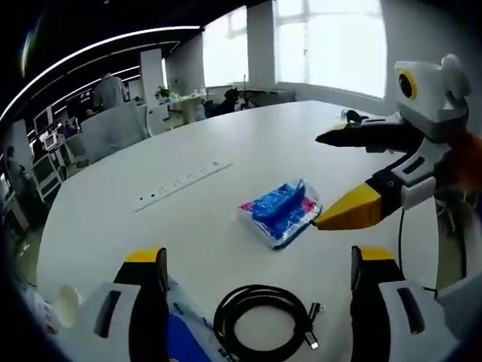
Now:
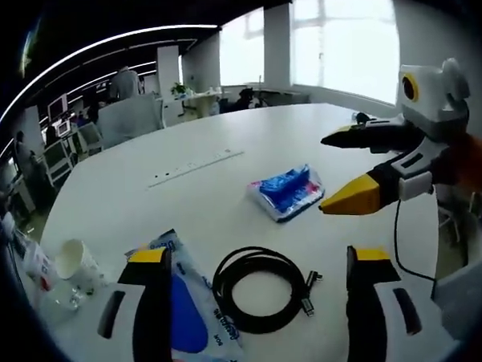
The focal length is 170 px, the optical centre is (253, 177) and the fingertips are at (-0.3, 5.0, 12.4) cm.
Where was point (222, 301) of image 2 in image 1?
[225, 340]
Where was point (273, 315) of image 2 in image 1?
[276, 349]
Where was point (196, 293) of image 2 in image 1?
[198, 333]
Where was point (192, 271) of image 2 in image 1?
[190, 313]
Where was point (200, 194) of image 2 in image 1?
[189, 219]
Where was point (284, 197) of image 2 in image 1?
[278, 220]
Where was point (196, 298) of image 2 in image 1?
[199, 339]
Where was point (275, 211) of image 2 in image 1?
[271, 238]
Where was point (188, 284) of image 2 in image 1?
[188, 324]
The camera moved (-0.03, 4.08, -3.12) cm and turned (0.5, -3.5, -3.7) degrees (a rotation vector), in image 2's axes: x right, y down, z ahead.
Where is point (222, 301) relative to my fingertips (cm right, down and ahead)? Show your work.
Same point in image 1: (225, 340)
Lens distortion: too large to triangulate
Depth ≈ 14.9 cm
Right of the camera ≈ -3.4 cm
Down from the camera ≈ 13.7 cm
From the fingertips = (right, down, depth) − fingertips = (-3.4, 13.7, 14.9) − (-0.3, 5.0, 12.4) = (-3.1, 8.7, 2.5) cm
If I closed now, would that point be between the fingertips? no
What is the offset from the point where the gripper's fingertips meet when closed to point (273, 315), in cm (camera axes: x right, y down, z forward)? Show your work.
Same point in image 1: (276, 349)
Lens distortion: too large to triangulate
Depth ≈ 14.0 cm
Right of the camera ≈ 2.2 cm
Down from the camera ≈ 15.0 cm
From the fingertips = (right, down, depth) − fingertips = (2.2, 15.0, 14.0) − (-0.3, 5.0, 12.4) = (2.5, 10.0, 1.6) cm
If I closed now, would that point be between the fingertips? no
